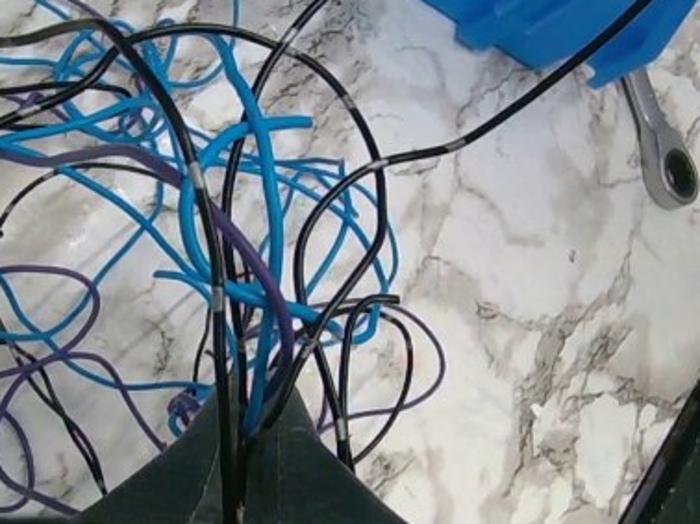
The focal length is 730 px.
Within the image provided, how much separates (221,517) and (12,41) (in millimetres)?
206

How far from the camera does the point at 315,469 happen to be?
3.72 inches

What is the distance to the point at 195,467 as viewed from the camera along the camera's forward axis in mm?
93

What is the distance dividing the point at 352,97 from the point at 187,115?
7.8cm

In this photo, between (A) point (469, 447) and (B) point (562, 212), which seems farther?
(B) point (562, 212)

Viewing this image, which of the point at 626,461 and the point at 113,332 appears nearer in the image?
the point at 113,332

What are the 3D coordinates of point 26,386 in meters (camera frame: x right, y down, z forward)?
(-0.098, 0.038, 0.211)

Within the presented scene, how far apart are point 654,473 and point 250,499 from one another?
0.339 meters

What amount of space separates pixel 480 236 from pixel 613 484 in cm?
13.7

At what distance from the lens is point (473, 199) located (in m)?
0.340

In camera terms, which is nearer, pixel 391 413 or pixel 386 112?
pixel 391 413

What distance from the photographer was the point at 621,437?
14.24 inches

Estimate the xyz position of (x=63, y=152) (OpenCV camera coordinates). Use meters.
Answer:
(-0.094, -0.036, 0.233)

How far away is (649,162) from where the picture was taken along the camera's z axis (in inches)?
16.51

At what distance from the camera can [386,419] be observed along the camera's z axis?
284 millimetres

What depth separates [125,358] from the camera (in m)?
0.231

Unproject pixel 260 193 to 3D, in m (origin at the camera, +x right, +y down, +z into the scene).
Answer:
(-0.034, -0.026, 0.275)

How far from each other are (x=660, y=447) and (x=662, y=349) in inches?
2.06

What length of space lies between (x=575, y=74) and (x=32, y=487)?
0.337m

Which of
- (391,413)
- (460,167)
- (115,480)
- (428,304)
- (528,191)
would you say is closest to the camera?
(115,480)

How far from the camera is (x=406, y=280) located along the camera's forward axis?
306mm

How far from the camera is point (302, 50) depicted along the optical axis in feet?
0.987

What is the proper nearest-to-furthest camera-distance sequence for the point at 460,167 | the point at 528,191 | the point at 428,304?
the point at 428,304 → the point at 460,167 → the point at 528,191
